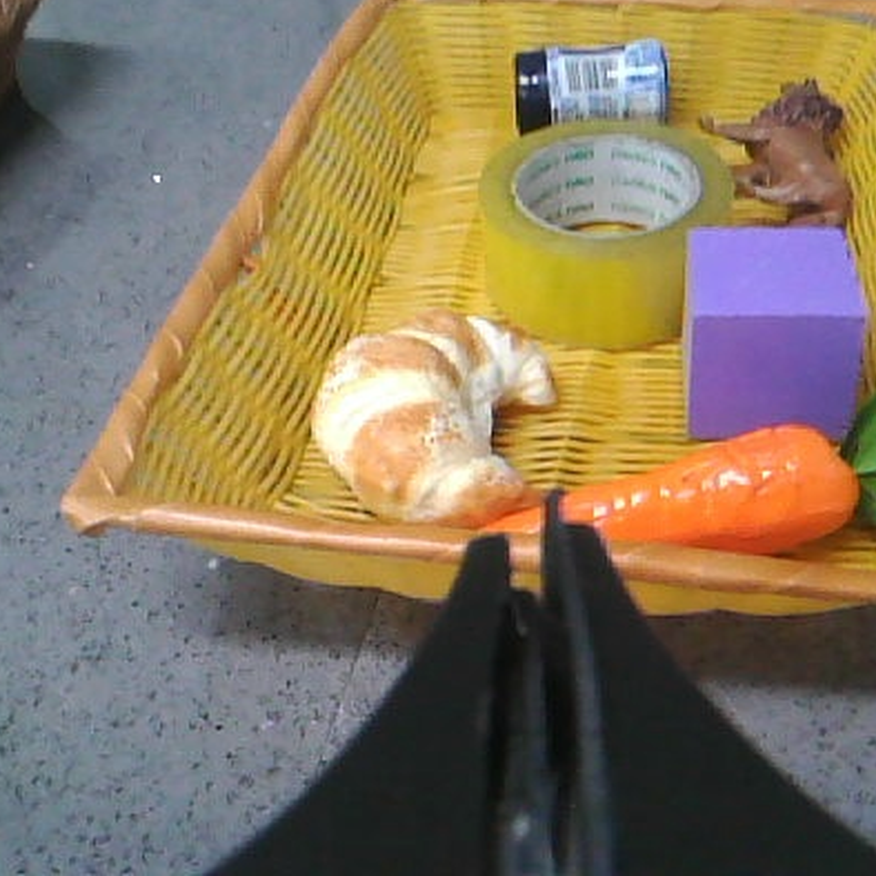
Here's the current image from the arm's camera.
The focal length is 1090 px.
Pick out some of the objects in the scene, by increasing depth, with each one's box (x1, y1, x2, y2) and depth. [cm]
orange carrot: [482, 425, 860, 554], 34.7 cm
croissant: [311, 309, 556, 527], 36.0 cm
purple cube: [683, 227, 867, 440], 38.1 cm
brown toy animal: [700, 80, 854, 227], 51.7 cm
yellow tape roll: [480, 120, 731, 349], 52.5 cm

